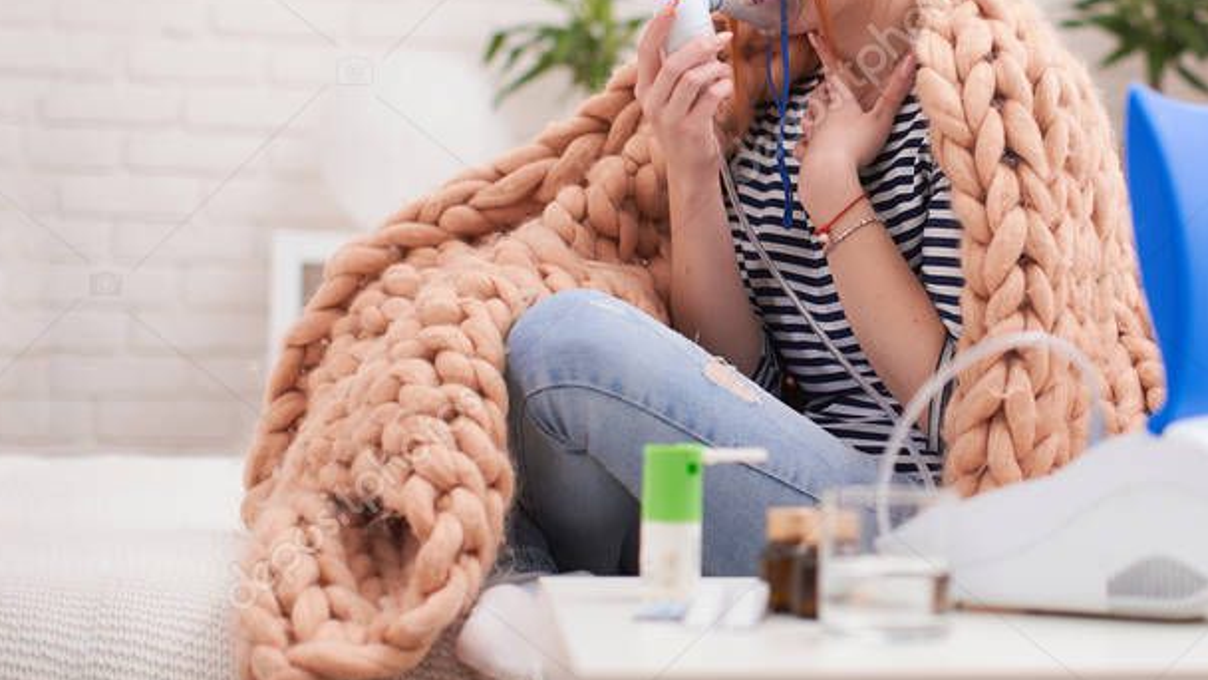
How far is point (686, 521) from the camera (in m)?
1.120
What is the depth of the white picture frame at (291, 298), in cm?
322.5
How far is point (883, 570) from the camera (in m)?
0.975
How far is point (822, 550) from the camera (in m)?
1.029
